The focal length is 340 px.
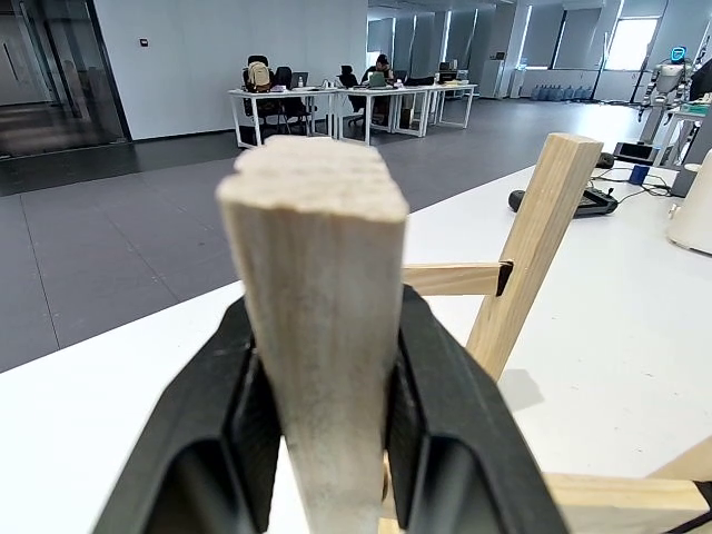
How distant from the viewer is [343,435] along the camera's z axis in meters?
0.07

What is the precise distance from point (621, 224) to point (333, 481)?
835mm

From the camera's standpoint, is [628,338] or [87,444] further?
[628,338]

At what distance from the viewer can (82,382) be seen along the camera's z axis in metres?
0.33

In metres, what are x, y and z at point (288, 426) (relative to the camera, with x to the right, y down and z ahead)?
(-0.013, 0.031, 0.070)

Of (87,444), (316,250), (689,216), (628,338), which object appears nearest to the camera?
(316,250)

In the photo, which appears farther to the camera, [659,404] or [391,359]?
[659,404]

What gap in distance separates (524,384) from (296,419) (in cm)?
33.4

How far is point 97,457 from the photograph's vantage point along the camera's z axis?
0.27 metres

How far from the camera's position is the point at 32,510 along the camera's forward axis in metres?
0.23

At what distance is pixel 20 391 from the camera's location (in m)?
0.32

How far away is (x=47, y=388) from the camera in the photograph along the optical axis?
1.055 ft

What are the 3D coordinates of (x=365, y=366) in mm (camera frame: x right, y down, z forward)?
(3, 16, 61)

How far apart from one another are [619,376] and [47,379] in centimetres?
57.4

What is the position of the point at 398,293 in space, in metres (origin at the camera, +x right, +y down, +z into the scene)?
(0.008, 0.003, 0.055)

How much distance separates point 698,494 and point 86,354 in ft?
1.59

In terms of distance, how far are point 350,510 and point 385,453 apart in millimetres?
29

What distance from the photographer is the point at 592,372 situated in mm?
350

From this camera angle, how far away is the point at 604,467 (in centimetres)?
26.5

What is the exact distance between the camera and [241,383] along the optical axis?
0.06 metres

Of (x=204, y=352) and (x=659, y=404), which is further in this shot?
(x=659, y=404)

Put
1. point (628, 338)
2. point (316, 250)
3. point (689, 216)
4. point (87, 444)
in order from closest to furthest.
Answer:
point (316, 250)
point (87, 444)
point (628, 338)
point (689, 216)

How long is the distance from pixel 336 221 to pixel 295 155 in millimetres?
21
